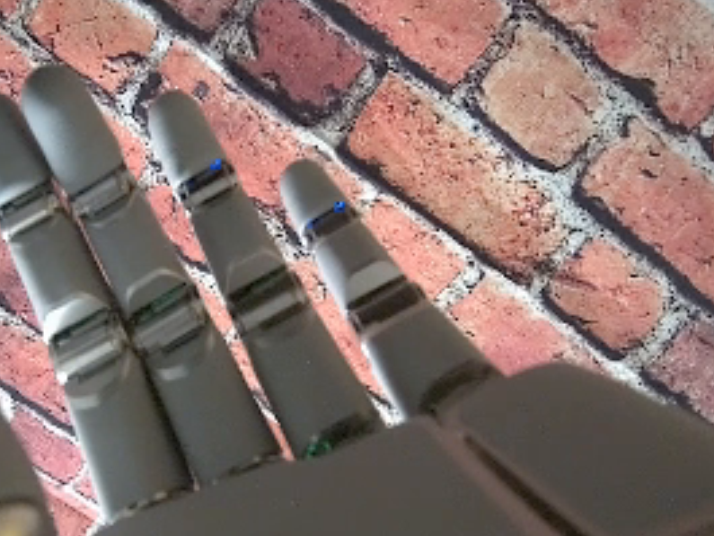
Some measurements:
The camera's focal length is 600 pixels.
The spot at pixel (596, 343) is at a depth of 55.5 centimeters.
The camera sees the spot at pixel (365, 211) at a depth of 48.7 centimeters.
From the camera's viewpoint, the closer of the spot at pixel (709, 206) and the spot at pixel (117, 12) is the spot at pixel (117, 12).
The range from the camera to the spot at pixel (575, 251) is 53.0 centimeters.
